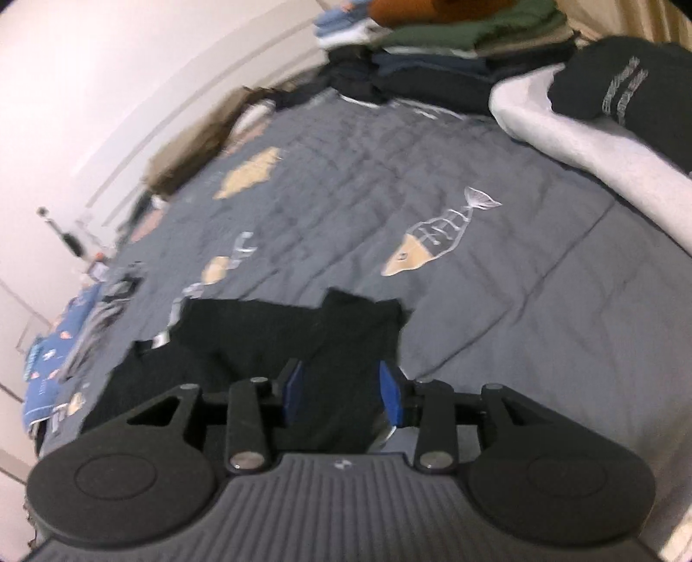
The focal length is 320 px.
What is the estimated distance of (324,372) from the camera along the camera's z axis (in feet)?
0.800

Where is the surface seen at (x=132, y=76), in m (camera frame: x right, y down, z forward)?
(-1.104, -1.126, 1.144)

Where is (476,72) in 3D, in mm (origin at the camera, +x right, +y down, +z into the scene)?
(174, -283, 322)

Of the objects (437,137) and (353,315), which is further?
(437,137)

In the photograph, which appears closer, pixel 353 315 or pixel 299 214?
pixel 353 315

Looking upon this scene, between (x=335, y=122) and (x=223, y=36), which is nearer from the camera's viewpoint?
(x=335, y=122)

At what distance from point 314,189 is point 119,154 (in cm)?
154.4

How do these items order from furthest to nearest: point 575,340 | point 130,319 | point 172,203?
point 172,203 > point 130,319 > point 575,340

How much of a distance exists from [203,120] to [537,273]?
1.463m

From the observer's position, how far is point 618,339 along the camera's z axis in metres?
0.151

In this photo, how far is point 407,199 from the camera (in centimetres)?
35.9

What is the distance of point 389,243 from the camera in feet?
1.074

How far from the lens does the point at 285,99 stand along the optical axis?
114.7 centimetres

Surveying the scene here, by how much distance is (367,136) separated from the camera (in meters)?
0.535

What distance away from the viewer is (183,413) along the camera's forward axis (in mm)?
71

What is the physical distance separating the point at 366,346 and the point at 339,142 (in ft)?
1.556

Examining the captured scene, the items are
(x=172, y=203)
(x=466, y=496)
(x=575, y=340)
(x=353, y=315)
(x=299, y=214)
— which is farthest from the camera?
(x=172, y=203)

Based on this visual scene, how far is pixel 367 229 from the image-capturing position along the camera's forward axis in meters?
0.362

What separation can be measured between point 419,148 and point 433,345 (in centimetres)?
30.9

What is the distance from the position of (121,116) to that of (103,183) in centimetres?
39.5

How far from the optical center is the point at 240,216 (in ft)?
2.012

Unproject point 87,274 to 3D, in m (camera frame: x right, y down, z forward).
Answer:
(-1.528, -0.092, 1.489)

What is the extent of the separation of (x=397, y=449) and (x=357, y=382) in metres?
0.057
